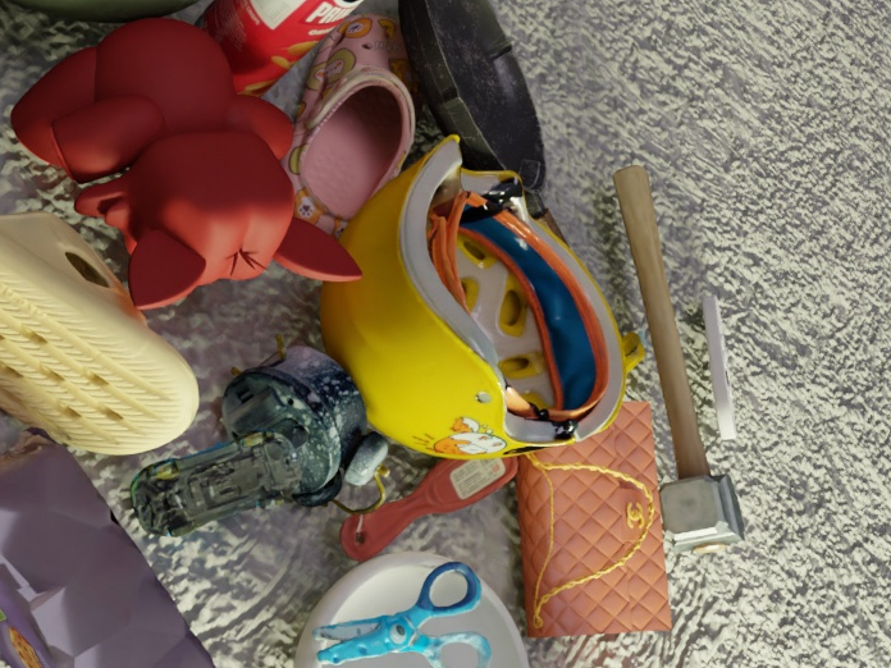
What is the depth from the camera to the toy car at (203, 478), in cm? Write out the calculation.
Edges: (131, 505), (295, 455)
Actual size parallel to the image plane ≈ 10.6 cm
Size in the image = sqrt((295 - 131)^2 + (505 - 455)^2) = 171 px
Focal length ≈ 1170 px
Depth = focal length * actual size / size in the image = 1170 * 10.6 / 171 = 72.5 cm
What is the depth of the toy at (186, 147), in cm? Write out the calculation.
Edges: (140, 20), (324, 282)
Actual size parallel to the image plane ≈ 19.3 cm
Size in the image = sqrt((324 - 140)^2 + (282 - 20)^2) = 320 px
Depth = focal length * actual size / size in the image = 1170 * 19.3 / 320 = 70.6 cm
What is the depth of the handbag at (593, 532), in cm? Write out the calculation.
Edges: (626, 401), (643, 631)
Actual size parallel to the image plane ≈ 17.2 cm
Size in the image = sqrt((643 - 626)^2 + (631 - 401)^2) = 231 px
Depth = focal length * actual size / size in the image = 1170 * 17.2 / 231 = 87.1 cm
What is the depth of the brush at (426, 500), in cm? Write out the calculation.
Edges: (342, 548), (513, 457)
Actual size parallel to the image plane ≈ 13.6 cm
Size in the image = sqrt((513 - 342)^2 + (548 - 457)^2) = 194 px
Depth = focal length * actual size / size in the image = 1170 * 13.6 / 194 = 82.0 cm
